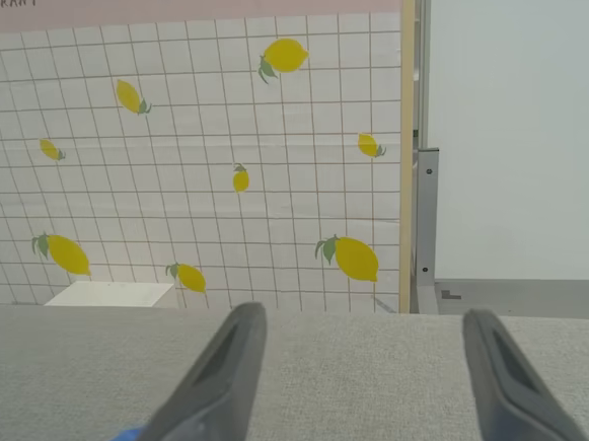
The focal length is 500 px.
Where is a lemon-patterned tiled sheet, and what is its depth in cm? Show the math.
Location: (158, 150)
Opposite edges: (80, 28), (89, 278)
Size in the image = √((89 - 80)² + (278 - 28)²) = 250 px
True size ≈ 47.2 cm
Distance = focal length × true size / size in the image = 500 × 47.2 / 250 = 94.4 cm
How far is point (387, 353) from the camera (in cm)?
37.8
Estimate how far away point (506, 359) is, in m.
0.092
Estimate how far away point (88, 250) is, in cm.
100.5
